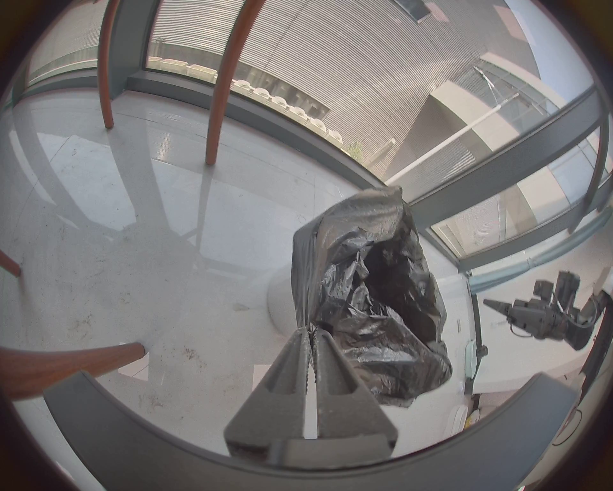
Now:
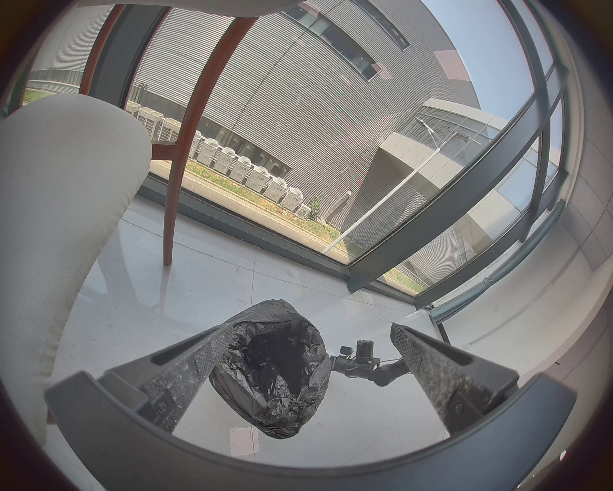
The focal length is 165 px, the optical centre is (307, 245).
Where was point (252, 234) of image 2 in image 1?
[312, 144]
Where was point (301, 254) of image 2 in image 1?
[365, 177]
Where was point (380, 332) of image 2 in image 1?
hidden
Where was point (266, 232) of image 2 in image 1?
[328, 145]
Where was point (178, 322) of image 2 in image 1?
[222, 234]
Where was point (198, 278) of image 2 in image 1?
[249, 183]
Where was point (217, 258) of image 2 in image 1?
[271, 165]
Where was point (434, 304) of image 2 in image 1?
[472, 272]
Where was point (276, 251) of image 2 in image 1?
[338, 169]
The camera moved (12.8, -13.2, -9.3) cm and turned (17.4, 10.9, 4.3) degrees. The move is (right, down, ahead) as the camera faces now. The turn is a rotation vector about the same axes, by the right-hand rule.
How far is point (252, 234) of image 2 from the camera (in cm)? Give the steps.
Match in image 1: (312, 144)
Lens distortion: too large to triangulate
Estimated depth ≈ 69.2 cm
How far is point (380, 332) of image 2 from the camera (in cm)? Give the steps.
Match in image 1: hidden, so can't triangulate
Estimated depth ≈ 98.6 cm
